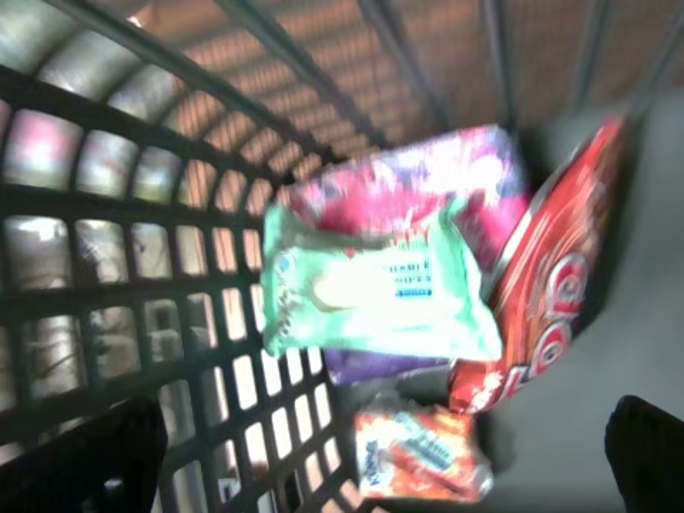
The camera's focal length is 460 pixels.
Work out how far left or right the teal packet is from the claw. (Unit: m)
left: 0.009 metres
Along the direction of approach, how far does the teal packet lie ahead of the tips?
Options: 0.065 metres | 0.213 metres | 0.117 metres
0.117 metres
